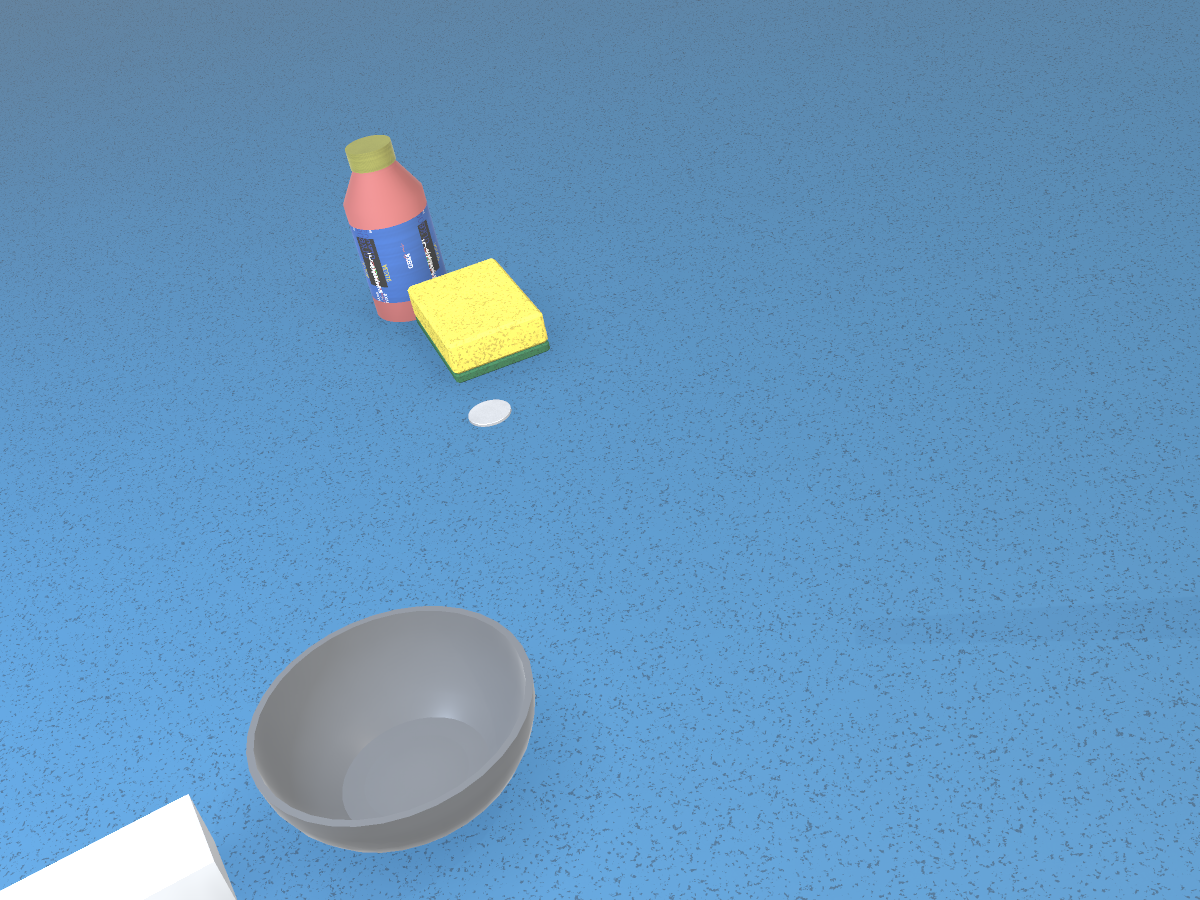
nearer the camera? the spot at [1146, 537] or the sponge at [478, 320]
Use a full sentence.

Between the sponge at [478, 320] and the spot at [1146, 537], the nearer to the camera turns out to be the spot at [1146, 537].

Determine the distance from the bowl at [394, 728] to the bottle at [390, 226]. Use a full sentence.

Going straight from the bowl at [394, 728] to the bottle at [390, 226] covers 38.5cm.

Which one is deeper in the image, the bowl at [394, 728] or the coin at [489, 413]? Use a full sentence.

Between the bowl at [394, 728] and the coin at [489, 413], the one that lies farther from the camera is the coin.

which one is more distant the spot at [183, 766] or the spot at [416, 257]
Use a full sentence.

For the spot at [183, 766] versus the spot at [416, 257], the deeper object is the spot at [416, 257].

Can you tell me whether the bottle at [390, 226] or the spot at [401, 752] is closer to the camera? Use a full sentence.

Depth-wise, of the bottle at [390, 226] and the spot at [401, 752], the nearer is the spot at [401, 752].

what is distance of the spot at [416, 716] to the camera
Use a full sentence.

The range from the camera to the spot at [416, 716] is 56.1cm.

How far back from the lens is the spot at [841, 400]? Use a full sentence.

The z-distance from the camera to the spot at [841, 400] is 70.7cm.

